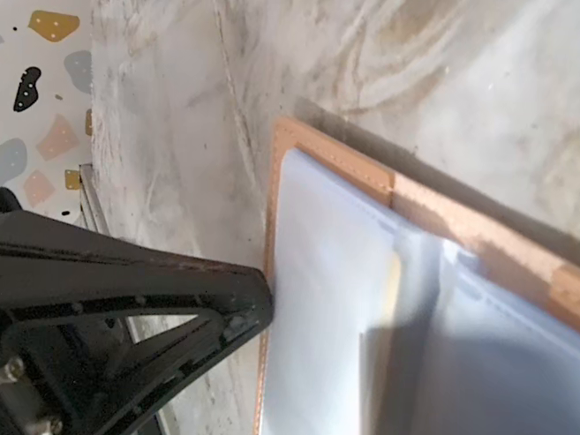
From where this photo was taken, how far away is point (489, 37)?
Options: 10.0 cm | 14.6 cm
10.0 cm
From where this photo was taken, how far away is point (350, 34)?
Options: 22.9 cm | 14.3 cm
14.3 cm
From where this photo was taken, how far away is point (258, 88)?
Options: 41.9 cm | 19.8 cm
19.8 cm
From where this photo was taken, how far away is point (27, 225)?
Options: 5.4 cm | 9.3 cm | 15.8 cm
15.8 cm
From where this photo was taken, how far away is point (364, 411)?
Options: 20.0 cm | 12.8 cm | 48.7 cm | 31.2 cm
12.8 cm
